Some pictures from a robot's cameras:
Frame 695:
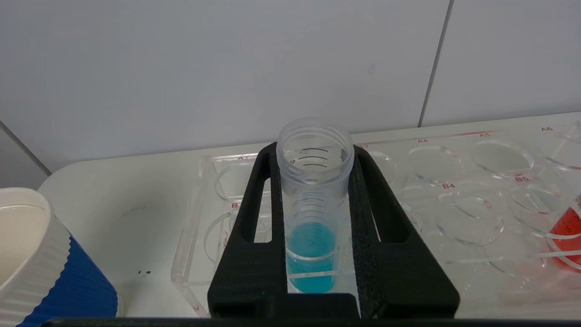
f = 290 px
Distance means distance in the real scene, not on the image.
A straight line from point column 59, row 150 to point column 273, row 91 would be 23.8 centimeters long.
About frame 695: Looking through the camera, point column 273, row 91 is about 27.4 centimeters away.
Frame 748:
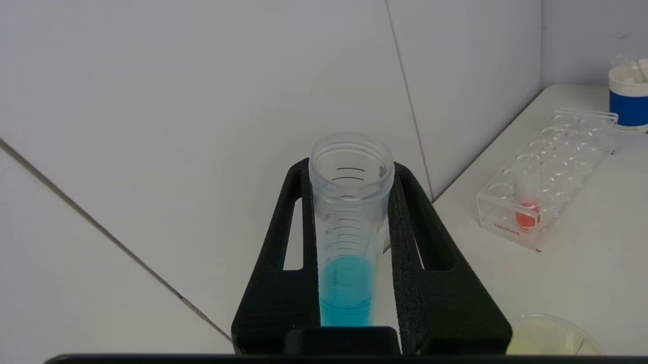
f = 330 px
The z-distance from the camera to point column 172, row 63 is 28.5 centimeters.
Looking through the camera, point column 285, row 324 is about 6.7 centimeters away.
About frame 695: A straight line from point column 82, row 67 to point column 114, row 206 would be 12.5 centimeters long.
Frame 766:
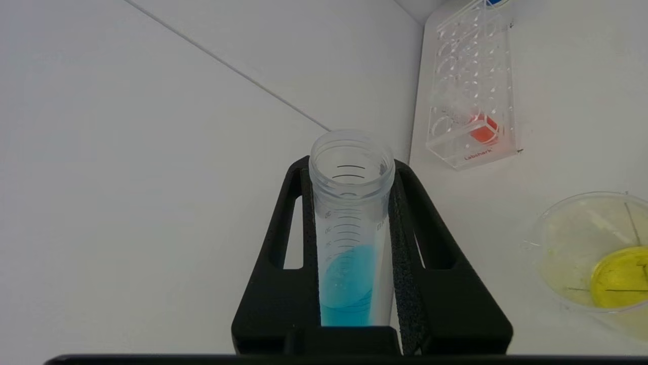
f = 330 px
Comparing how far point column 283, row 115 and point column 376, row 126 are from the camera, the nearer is point column 283, row 115.
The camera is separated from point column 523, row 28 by 47.9 centimeters.
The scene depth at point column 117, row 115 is 32.1 centimeters.
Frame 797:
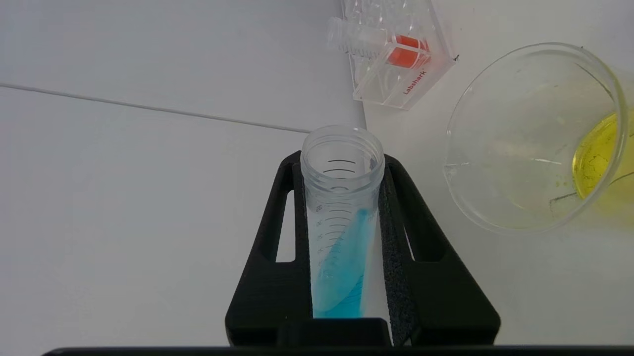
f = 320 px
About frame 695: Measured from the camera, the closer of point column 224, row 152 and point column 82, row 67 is point column 82, row 67.
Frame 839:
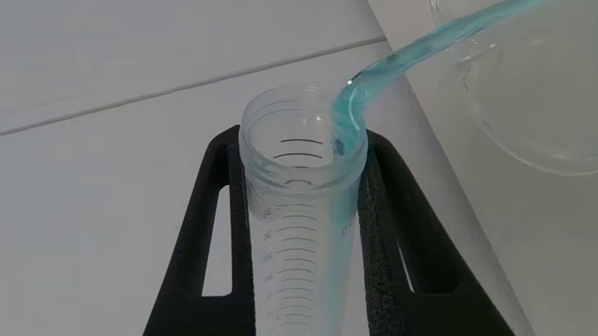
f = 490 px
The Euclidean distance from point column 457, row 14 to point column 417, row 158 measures 11.8 centimeters.
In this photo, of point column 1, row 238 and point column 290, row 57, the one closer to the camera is point column 1, row 238.
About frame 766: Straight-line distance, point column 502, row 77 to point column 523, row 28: 10.8 centimeters.
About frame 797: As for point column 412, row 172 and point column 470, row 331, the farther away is point column 412, row 172.
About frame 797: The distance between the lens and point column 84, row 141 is 34.2 centimeters.
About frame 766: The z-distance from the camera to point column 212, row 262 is 33.5 centimeters.
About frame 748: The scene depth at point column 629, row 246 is 41.4 centimeters.
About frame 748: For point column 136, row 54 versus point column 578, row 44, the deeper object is point column 578, row 44.
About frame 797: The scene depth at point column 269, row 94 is 45.3 centimeters.
